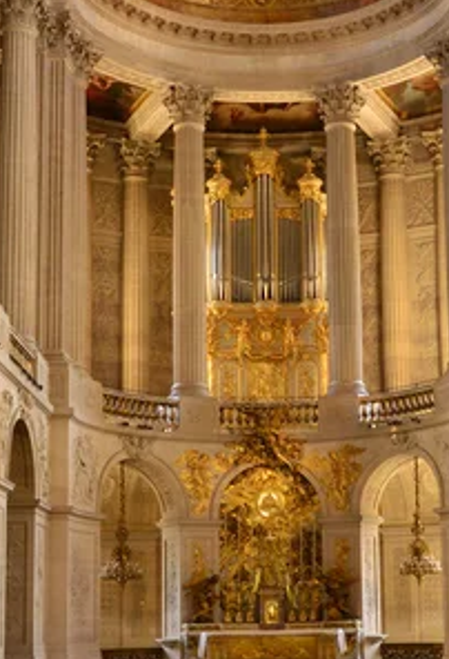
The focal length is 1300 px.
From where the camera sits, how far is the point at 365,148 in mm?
34457

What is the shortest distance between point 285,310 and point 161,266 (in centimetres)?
390

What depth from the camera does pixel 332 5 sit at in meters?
31.9

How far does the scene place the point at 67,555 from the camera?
80.4 ft

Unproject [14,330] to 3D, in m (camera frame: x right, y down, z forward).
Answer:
(-3.64, 0.03, 22.88)

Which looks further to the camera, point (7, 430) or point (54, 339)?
point (54, 339)

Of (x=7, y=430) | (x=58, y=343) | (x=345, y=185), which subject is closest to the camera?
(x=7, y=430)

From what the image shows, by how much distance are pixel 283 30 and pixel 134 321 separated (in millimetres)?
8095

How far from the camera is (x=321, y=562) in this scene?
94.5 feet

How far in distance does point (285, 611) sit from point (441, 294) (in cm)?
921

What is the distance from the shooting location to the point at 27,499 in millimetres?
22952

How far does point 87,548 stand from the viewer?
26.0 meters

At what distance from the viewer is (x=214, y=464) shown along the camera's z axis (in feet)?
94.9

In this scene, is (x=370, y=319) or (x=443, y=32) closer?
(x=443, y=32)

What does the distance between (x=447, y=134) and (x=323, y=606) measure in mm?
10525

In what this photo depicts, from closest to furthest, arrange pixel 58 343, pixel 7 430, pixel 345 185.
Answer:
pixel 7 430, pixel 58 343, pixel 345 185

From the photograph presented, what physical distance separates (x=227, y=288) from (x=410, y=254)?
16.2ft

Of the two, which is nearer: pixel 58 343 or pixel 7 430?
pixel 7 430

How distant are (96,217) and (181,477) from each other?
8465 mm

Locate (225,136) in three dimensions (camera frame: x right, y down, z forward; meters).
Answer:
(0.04, -5.07, 34.89)

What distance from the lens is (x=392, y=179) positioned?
1322 inches

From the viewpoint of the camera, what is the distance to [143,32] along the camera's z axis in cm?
3078

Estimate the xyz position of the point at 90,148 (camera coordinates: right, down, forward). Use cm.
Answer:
(-342, -461, 3393)
